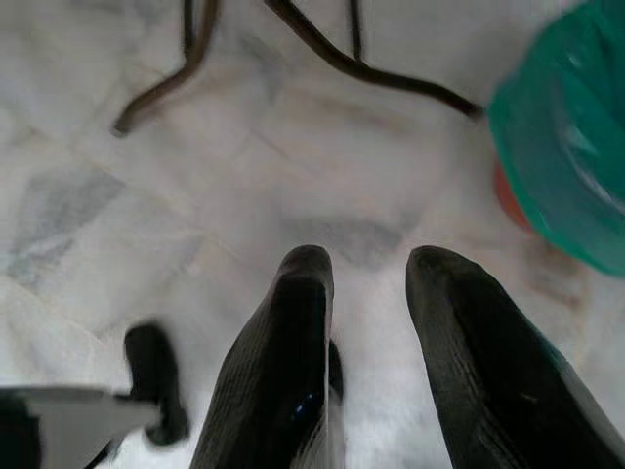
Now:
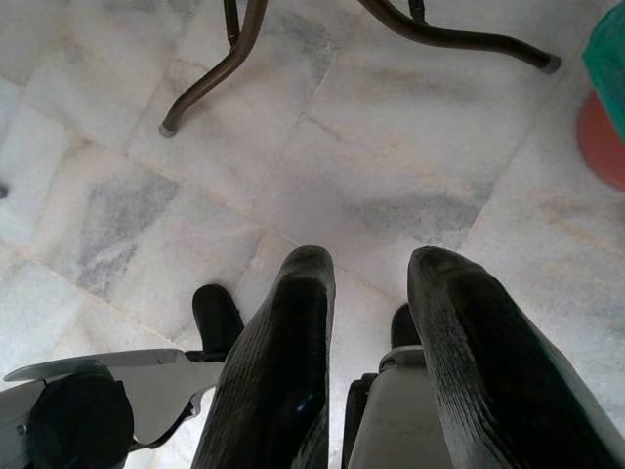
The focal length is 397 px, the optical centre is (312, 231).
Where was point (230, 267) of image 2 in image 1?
[167, 270]
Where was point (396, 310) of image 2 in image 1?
hidden
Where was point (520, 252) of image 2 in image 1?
hidden
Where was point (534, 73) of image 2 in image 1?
[463, 120]
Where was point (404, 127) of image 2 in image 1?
[345, 154]
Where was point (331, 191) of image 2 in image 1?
[271, 205]
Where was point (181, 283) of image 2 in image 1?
[114, 281]
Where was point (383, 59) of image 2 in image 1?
[332, 89]
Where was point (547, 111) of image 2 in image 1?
[471, 155]
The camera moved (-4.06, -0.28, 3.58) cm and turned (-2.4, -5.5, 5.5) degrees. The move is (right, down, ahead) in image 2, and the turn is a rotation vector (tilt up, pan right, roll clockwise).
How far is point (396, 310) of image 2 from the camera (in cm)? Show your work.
Match in image 1: hidden, so can't triangulate
Depth ≈ 61.4 cm
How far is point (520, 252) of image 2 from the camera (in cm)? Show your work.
Match in image 1: hidden, so can't triangulate
Depth ≈ 58.8 cm
